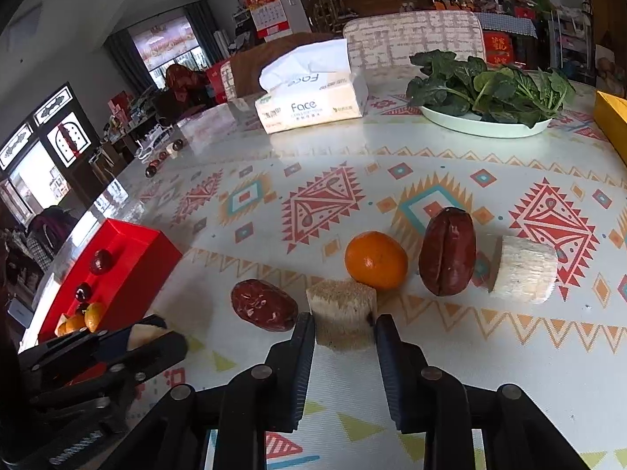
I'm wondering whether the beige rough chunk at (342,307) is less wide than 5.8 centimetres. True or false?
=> true
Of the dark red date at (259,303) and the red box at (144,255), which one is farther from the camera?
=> the red box
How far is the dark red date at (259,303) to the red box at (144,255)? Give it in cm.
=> 14.1 centimetres
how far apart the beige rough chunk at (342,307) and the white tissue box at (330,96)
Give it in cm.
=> 27.6 centimetres
